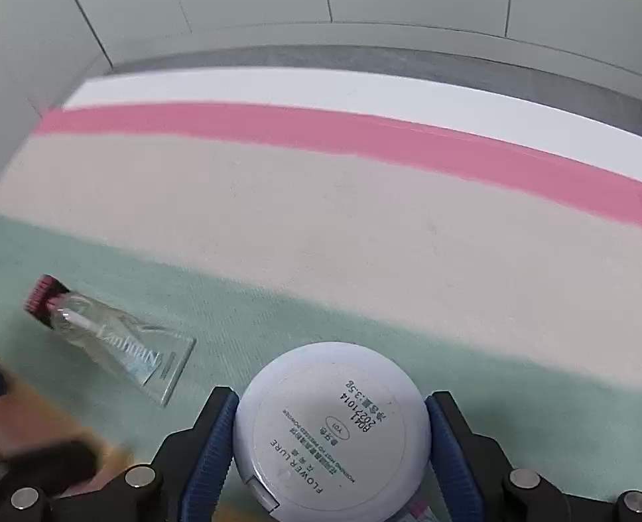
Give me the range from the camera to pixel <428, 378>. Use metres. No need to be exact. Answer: That's 0.14 m.
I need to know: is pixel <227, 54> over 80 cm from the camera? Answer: Yes.
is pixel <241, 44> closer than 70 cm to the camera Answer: No.
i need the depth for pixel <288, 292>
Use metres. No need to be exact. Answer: 0.17 m from the camera.
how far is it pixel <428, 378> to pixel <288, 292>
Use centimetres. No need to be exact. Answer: Just about 7 cm.
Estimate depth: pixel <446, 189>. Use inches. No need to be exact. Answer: It's about 7 in away.
